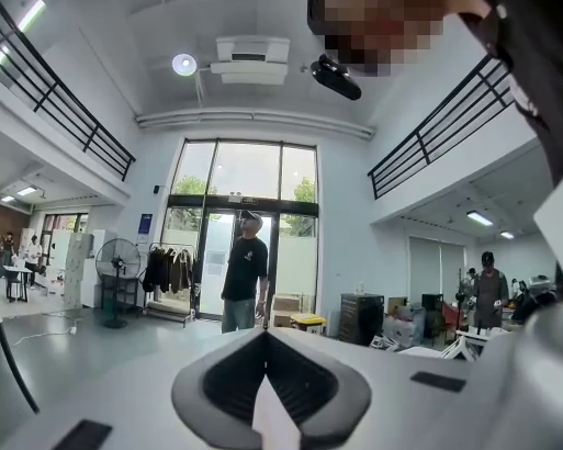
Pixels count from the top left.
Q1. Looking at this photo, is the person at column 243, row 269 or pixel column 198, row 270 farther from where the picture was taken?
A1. pixel column 198, row 270

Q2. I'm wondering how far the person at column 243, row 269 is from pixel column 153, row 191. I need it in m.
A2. 3.27

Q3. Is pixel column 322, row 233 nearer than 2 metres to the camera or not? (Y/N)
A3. N

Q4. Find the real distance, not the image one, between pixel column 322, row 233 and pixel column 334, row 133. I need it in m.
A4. 2.72

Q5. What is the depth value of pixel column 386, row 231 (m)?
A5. 3.70

